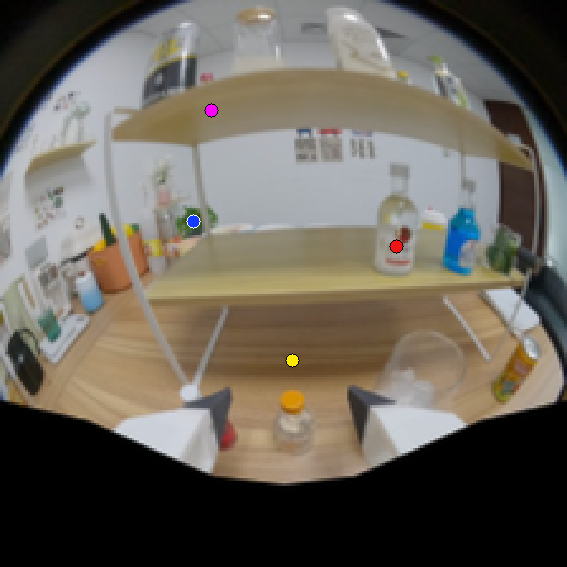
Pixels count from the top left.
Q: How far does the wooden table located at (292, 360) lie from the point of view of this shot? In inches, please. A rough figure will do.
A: Around 12 inches.
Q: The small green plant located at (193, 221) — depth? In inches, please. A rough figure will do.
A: Around 49 inches.
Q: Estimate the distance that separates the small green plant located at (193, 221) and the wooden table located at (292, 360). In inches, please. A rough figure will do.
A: Around 48 inches.
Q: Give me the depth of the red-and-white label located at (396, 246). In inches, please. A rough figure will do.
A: Around 7 inches.
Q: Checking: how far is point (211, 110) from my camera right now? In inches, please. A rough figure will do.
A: Around 5 inches.
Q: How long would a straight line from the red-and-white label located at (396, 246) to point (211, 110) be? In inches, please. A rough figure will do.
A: Around 8 inches.
